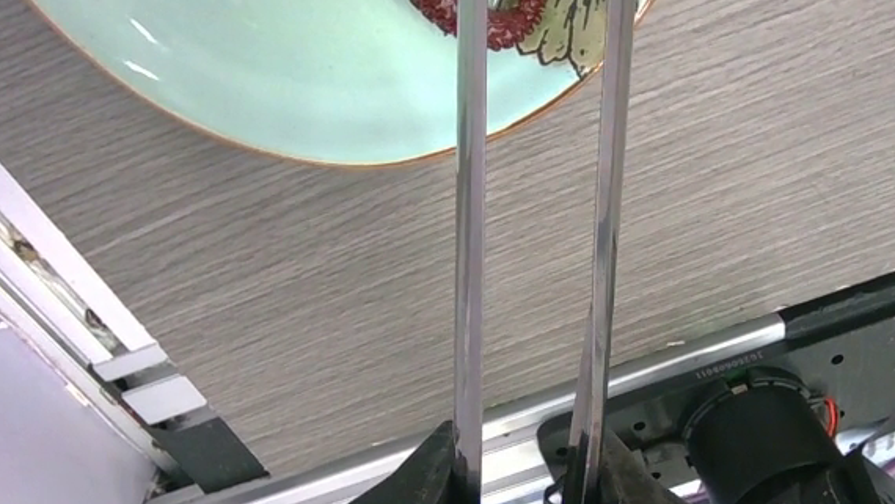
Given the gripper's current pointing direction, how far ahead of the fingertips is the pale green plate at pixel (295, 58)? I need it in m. 0.118
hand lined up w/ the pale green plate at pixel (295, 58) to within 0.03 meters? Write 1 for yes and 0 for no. 0
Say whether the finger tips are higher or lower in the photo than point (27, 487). higher
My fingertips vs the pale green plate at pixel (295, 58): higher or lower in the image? lower
